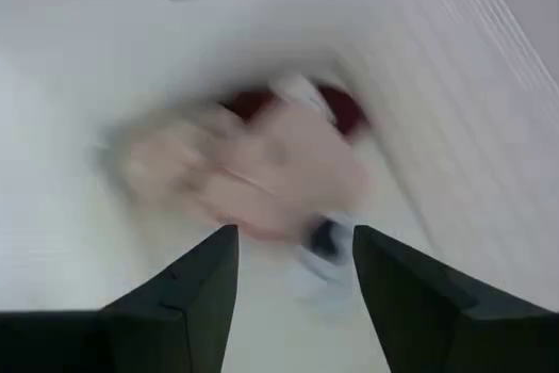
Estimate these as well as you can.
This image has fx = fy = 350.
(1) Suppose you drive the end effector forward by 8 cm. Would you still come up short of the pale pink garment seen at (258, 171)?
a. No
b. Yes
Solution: b. Yes
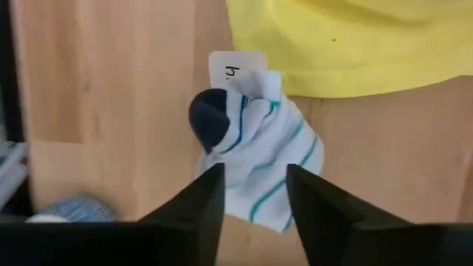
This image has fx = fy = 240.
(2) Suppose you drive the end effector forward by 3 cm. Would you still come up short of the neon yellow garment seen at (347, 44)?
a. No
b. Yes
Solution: b. Yes
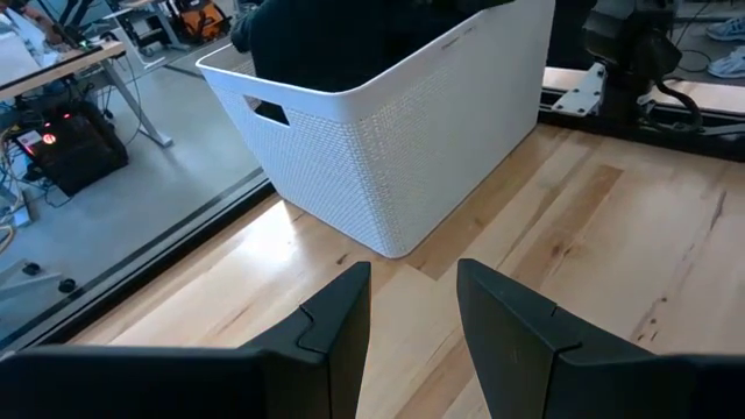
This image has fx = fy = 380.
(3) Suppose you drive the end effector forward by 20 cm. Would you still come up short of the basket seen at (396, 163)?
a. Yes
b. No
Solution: a. Yes
